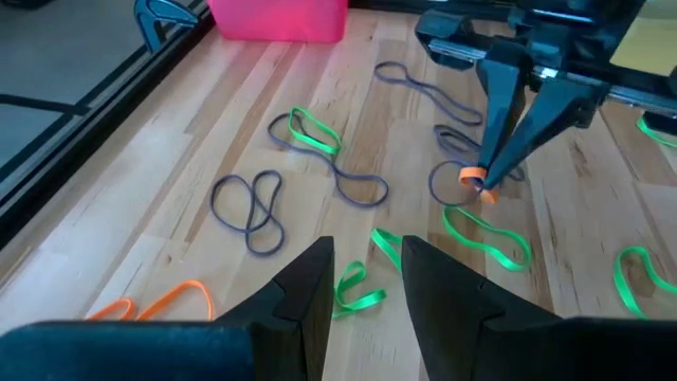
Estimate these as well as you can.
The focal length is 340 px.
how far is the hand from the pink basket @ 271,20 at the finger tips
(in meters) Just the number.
0.418
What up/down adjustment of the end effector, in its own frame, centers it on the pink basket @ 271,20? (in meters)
0.114 up
